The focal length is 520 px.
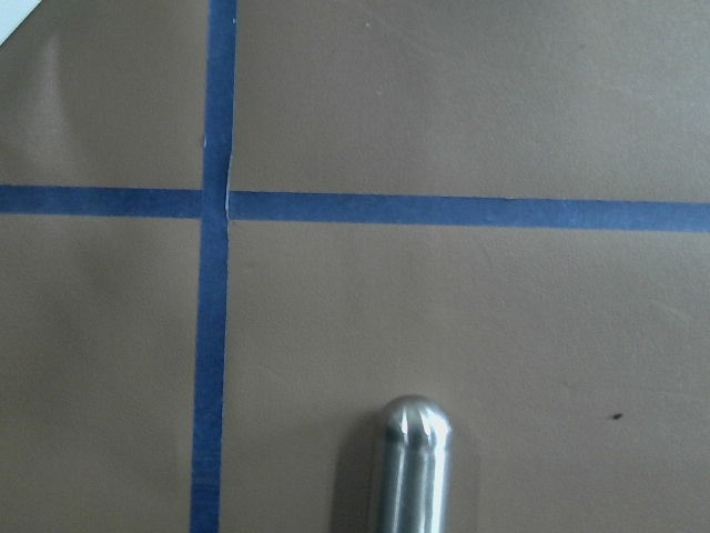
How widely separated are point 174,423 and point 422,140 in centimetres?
12.6

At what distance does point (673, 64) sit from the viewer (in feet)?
0.57

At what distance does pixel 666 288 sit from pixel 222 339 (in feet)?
0.49

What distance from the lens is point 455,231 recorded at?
17.4 cm

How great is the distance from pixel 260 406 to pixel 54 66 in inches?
5.36

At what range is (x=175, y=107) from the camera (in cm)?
17.6

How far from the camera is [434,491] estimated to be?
0.16 m

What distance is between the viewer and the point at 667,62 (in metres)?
0.17

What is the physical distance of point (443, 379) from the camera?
17.2cm

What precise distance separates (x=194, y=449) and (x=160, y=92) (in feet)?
0.40

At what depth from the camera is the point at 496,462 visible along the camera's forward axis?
0.560ft

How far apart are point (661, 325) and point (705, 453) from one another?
4.5 centimetres

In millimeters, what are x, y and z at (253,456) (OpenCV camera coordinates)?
(-34, 62, 172)

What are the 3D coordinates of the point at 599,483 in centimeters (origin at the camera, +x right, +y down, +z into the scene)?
(8.1, 7.1, 17.0)

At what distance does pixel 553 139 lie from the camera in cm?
17.4

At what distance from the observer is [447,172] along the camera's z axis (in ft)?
0.57

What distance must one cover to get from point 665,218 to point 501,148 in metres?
0.06

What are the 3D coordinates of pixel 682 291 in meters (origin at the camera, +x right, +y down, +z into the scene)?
(0.109, 0.007, 0.172)
